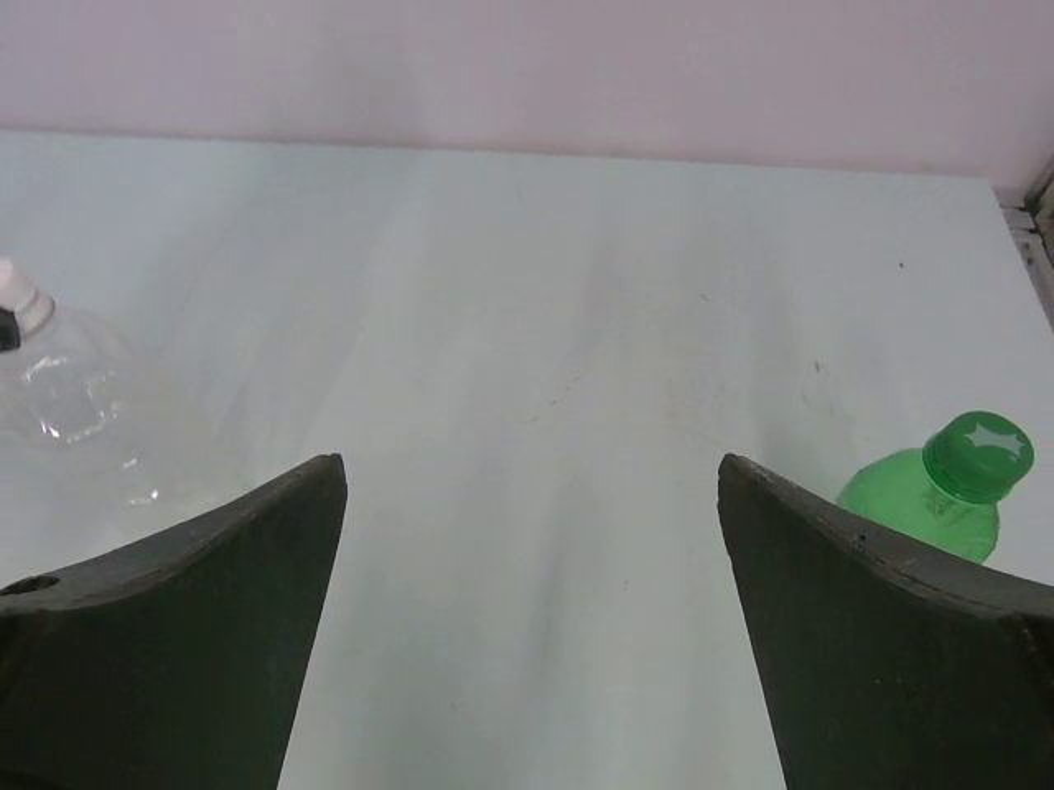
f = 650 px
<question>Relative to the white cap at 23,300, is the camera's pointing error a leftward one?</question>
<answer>no</answer>
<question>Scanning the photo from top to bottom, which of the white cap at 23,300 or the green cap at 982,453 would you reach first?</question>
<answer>the white cap</answer>
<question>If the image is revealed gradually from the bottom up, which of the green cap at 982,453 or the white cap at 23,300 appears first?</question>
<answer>the green cap</answer>
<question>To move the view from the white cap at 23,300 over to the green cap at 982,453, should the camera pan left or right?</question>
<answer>right</answer>
